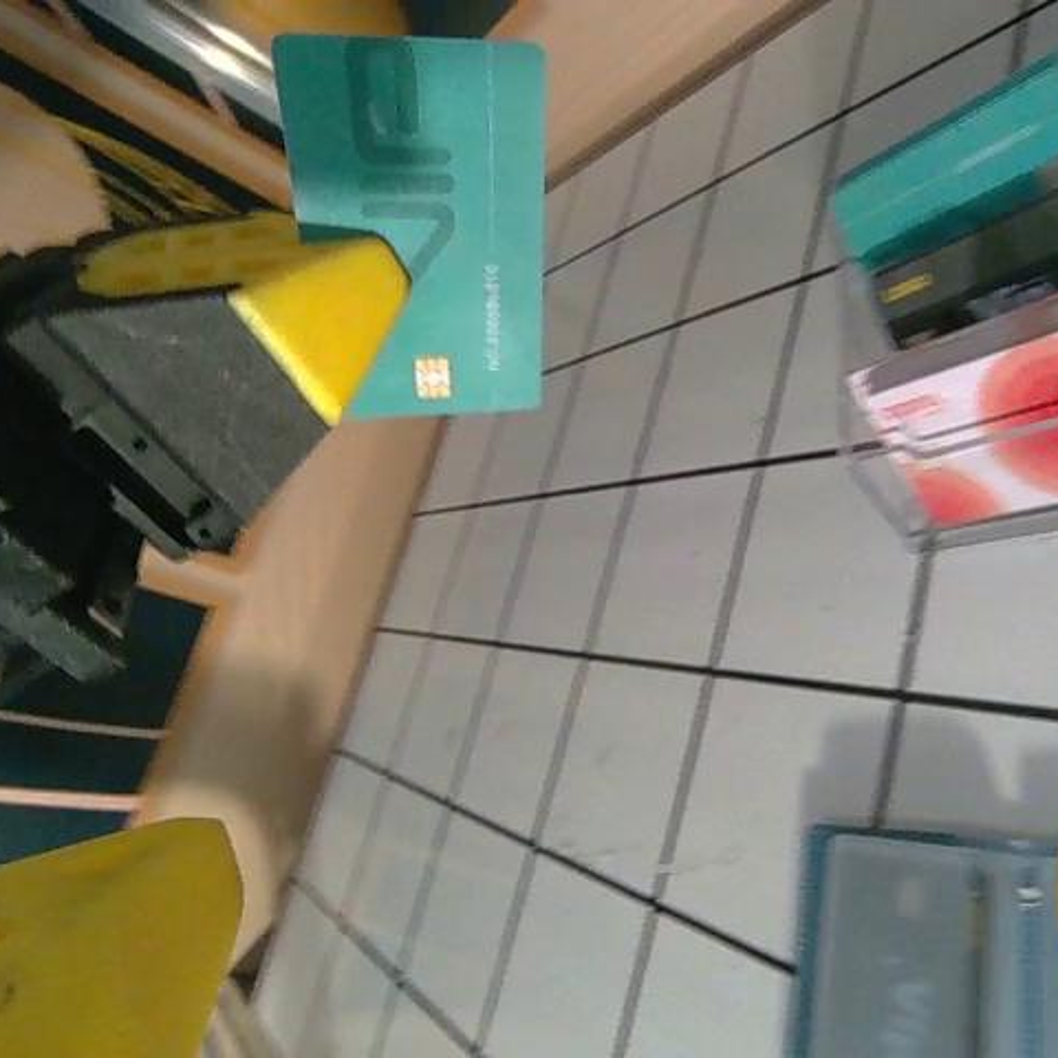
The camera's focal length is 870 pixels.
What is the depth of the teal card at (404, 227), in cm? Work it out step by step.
Real size ~ 5.1 cm
Opposite edges: (307, 227), (543, 227)
Apparent size = 543 - 307 = 236 px
Distance = focal length * real size / apparent size = 870 * 5.1 / 236 = 18.8 cm
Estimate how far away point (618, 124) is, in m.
0.694
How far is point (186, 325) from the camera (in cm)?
17.0
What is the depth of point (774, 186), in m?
0.482
